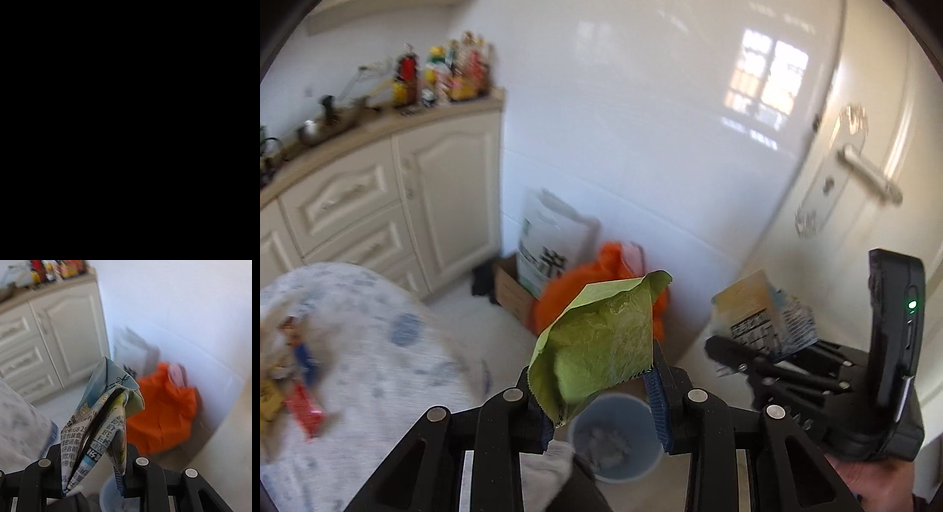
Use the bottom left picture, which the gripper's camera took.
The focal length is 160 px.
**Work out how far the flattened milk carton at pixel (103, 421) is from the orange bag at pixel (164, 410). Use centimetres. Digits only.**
58.5

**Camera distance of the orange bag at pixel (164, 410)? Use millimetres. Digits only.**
634

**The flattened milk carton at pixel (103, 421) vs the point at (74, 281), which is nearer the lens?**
flattened milk carton at pixel (103, 421)

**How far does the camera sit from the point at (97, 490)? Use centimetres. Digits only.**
72.2

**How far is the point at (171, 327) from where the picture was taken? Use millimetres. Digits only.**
574

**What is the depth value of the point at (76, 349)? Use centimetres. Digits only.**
101.4

